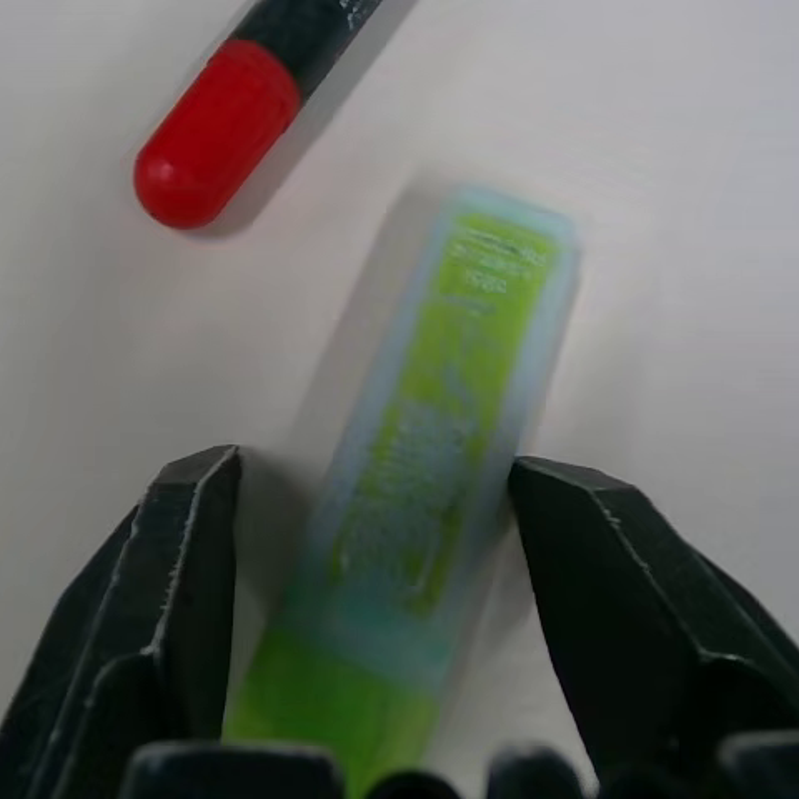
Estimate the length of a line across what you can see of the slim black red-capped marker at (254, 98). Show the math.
Real size ≈ 1.7 cm
Endpoints: (208, 63), (288, 124)
Size in pixels = √((288 − 208)² + (124 − 63)²) = 101 px
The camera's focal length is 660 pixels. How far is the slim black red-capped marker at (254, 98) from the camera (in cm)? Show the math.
Distance = focal length × real size ÷ size in pixels = 660 × 1.7 ÷ 101 = 11.1 cm
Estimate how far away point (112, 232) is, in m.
0.124
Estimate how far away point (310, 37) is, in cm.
11.6
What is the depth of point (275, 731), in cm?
8.8
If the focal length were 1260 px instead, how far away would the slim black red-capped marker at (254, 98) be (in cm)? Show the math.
Distance = focal length × real size ÷ size in pixels = 1260 × 1.7 ÷ 101 = 21.2 cm
